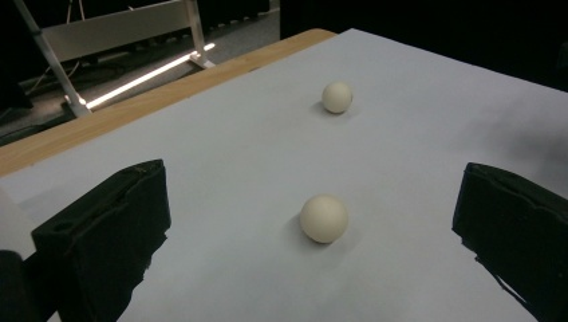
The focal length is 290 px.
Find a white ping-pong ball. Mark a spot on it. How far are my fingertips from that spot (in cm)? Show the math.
Where the fingertips would meet: at (308, 180), depth ≈ 11.4 cm
White ping-pong ball: at (324, 218), depth ≈ 22.9 cm
Forward = object depth - fingertip depth = 22.9 - 11.4 = 11.5 cm
Right of the fingertips ≈ 2.2 cm
Down from the fingertips ≈ 3.7 cm
Straight-line distance = √(forward² + right² + down²) = √(11.5² + 2.2² + 3.7²) = 12.3 cm
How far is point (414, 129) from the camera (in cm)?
37.0
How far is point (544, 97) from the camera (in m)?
0.426
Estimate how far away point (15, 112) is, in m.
1.499
